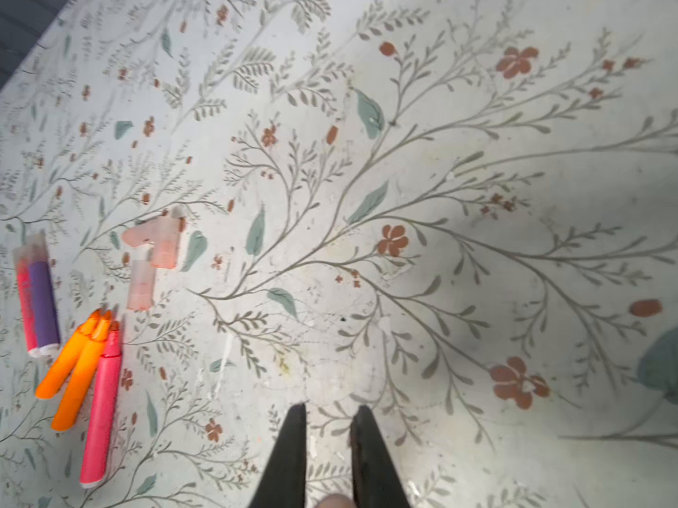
Between the point at <574, 120> and the point at <45, 44>, the one lying at greater depth is the point at <45, 44>.
The z-distance from the camera to the point at <548, 442> is 12.1 cm.
Of the point at <512, 237> and the point at <408, 201>, the lower depth value goes to the point at <512, 237>.
The estimated depth of the point at <636, 278> from the camera is 11.3 cm.
The picture puts the point at <531, 278> at a depth of 12.8 cm.
distance from the point at <531, 278> to the point at <512, 237> is roughly 1.7 cm
